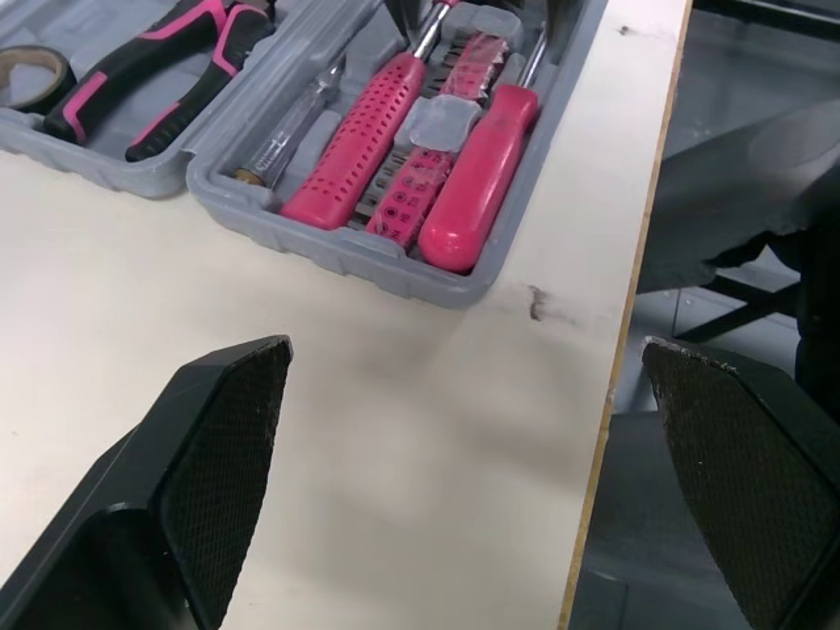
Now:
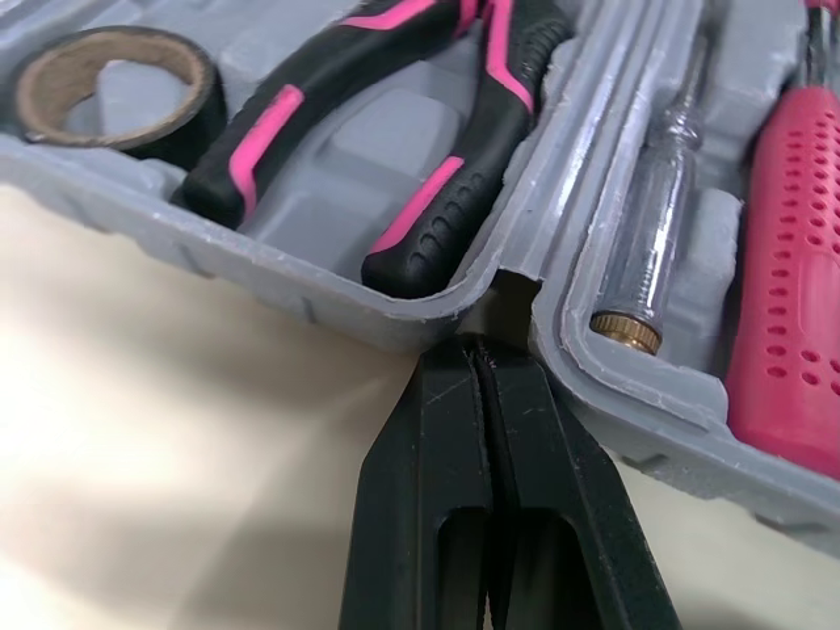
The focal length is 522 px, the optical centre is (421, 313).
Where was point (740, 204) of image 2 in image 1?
[340, 117]
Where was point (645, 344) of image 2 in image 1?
[251, 182]
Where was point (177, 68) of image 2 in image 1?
[51, 66]
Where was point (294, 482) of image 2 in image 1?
[91, 247]
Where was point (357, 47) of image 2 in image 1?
[144, 50]
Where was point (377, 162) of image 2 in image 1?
[147, 108]
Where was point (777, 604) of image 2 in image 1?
[297, 287]
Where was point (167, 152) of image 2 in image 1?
[40, 109]
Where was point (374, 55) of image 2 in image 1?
[155, 53]
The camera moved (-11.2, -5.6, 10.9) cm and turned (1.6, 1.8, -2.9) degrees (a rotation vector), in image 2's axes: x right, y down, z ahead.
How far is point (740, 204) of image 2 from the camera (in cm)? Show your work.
Same point in image 1: (340, 117)
Lens distortion: small
Corrected for the turn = (340, 117) rotated by (-1.6, -1.8, 2.9) degrees = (334, 128)
Parallax in x = 334 - 740 = -406 px
Pixels from centre = 334 - 421 = -87 px
Depth = (focal length * move right - pixels from centre * move ahead) / parallax = (522 * (-11.2) - (-87) * 10.9) / (-406) = (-5846.4 - (-948.3)) / (-406) = -4898.1 / (-406) = 12.1 cm
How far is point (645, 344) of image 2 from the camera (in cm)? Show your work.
Same point in image 1: (251, 182)
Lens distortion: small
Corrected for the turn = (251, 182) rotated by (-1.6, -1.8, 2.9) degrees = (240, 187)
Parallax in x = 240 - 645 = -405 px
Pixels from centre = 240 - 421 = -181 px
Depth = (focal length * move right - pixels from centre * move ahead) / parallax = (522 * (-11.2) - (-181) * 10.9) / (-405) = (-5846.4 - (-1972.9)) / (-405) = -3873.5 / (-405) = 9.6 cm
